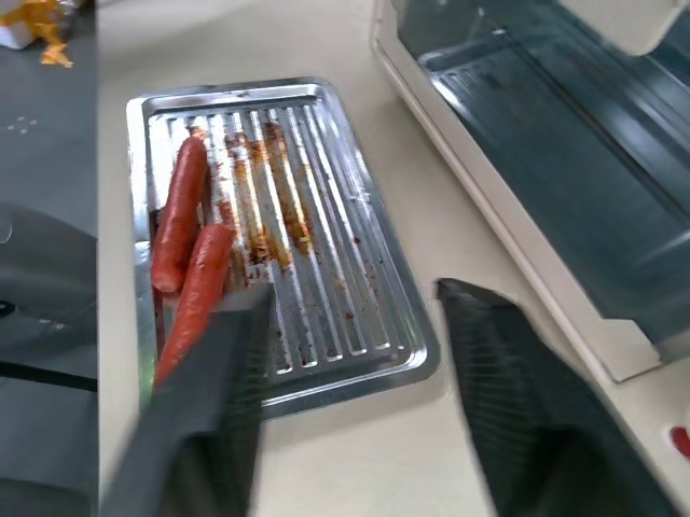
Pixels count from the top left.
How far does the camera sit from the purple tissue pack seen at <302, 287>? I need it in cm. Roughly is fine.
Purple tissue pack not visible
